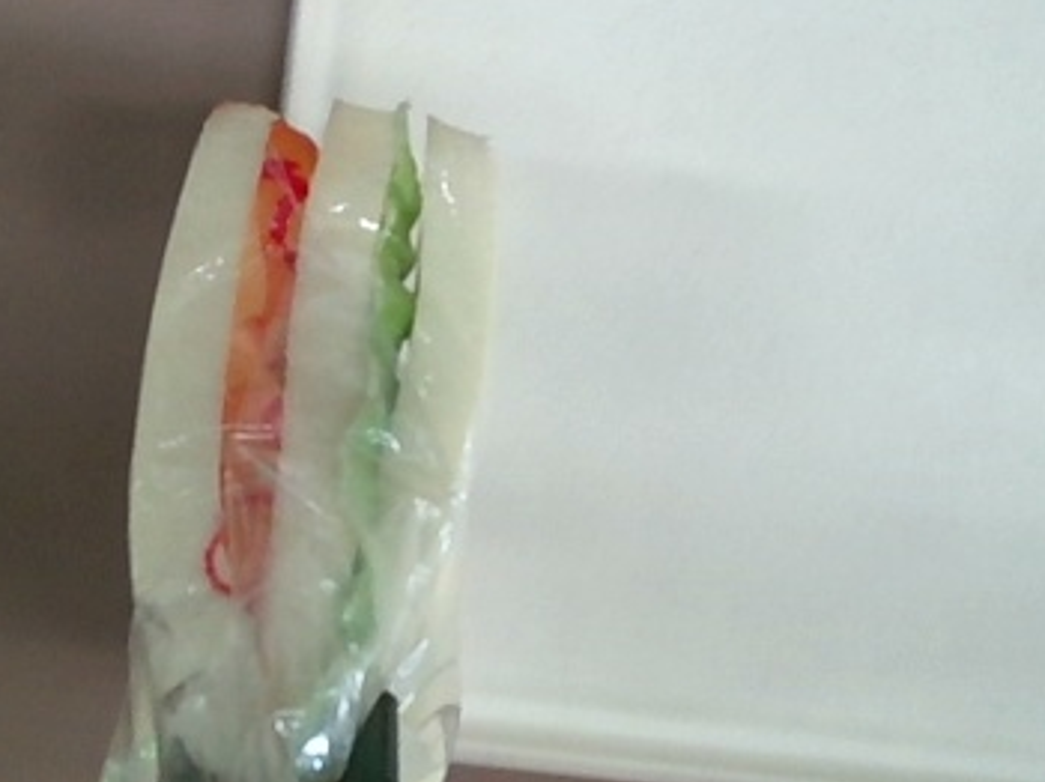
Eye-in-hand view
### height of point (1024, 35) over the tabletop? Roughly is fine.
~0 millimeters

